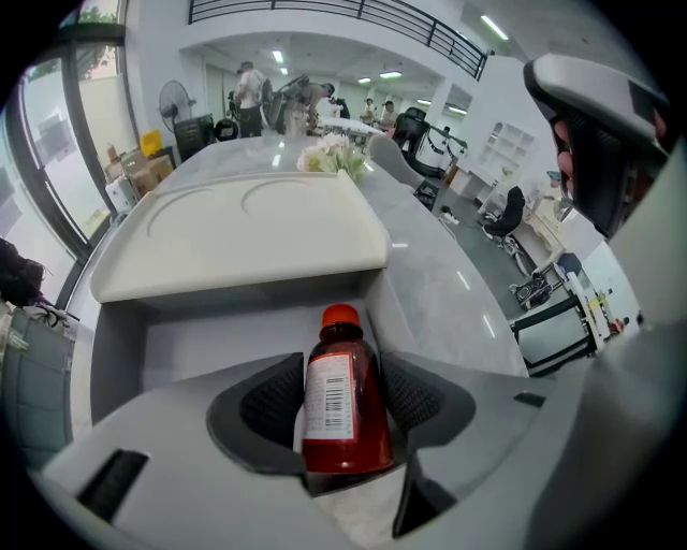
1. From the camera, how far is the spot at <424, 276>?
20.9 cm
2. For this image, determine the depth of the spot at <484, 301>.
20.3 cm
3. What's the depth of the spot at <469, 202> in this frame?
268.1 cm
4. i need the depth for the spot at <396, 128>
178.0 cm
5. Say the depth of the spot at <442, 140>.
240.2 cm
6. Pick the nearer of the spot at <424, 242> and the spot at <461, 342>.
The spot at <461, 342>
